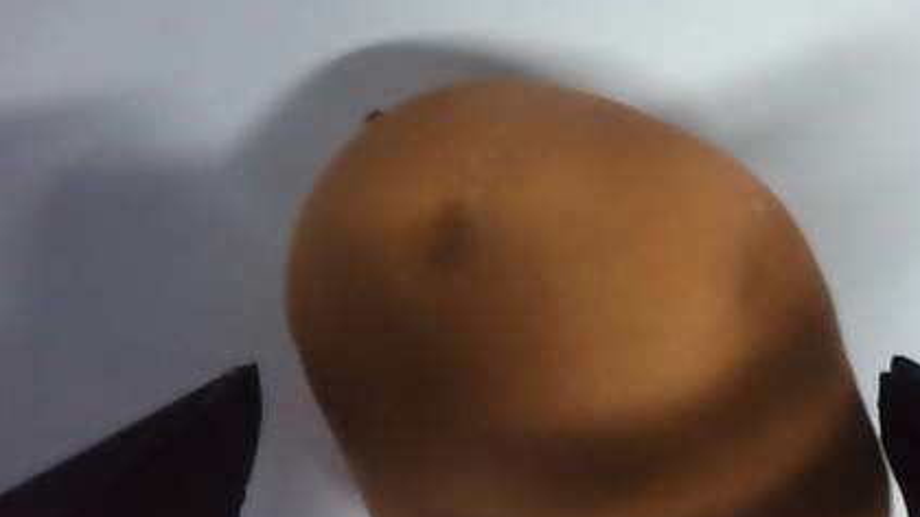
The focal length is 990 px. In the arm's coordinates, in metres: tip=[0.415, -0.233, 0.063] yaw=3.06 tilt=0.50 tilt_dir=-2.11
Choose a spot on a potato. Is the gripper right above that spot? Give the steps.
Potato: pixel (581, 404)
Where the gripper would land: (574, 395)
Error right in the picture ≈ -0.004 m
Error up in the picture ≈ 0.002 m
Picture right, in the arm's axes = (cos(yaw), sin(yaw)) = (cos(3.06), sin(3.06)) = (-0.997, 0.082)
Picture up, in the arm's axes = (-sin(yaw), cos(yaw)) = (-0.082, -0.997)
Move = error right * picture right + error up * picture up = -0.004 * (-0.997, 0.082) + 0.002 * (-0.082, -0.997) = (0.004, -0.002) m
Goal = tip + move = (0.415, -0.233) + (0.004, -0.002) = (0.419, -0.235) m
Distance to move = sqrt(0.004^2 + (-0.002)^2) = 0.004 m
Lined up (within 0.02 m)? 0.004 < 0.02, so yes
